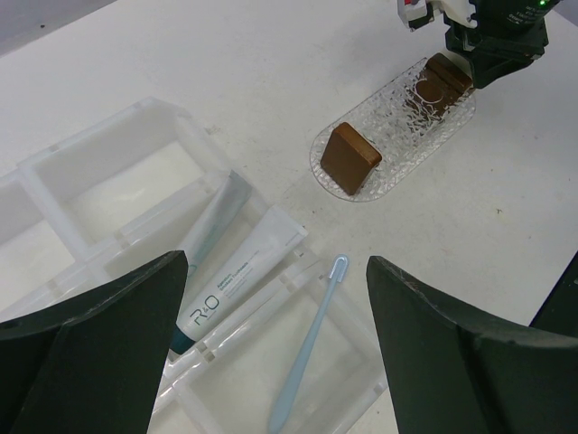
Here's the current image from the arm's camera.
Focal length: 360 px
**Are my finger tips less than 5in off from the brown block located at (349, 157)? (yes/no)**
No.

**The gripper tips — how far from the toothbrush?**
9.9in.

